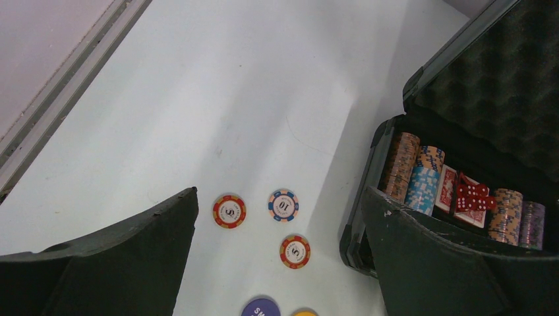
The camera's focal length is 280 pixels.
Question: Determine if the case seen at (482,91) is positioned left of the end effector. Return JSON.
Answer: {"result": false}

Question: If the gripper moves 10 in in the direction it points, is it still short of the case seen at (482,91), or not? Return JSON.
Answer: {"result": false}

